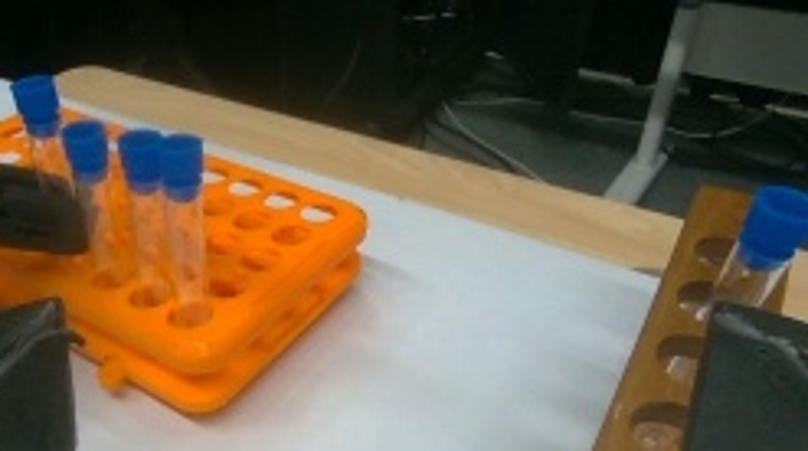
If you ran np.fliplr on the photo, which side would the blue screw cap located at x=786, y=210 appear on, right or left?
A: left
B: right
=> A
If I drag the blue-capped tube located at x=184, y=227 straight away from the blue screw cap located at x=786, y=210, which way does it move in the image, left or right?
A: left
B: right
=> A
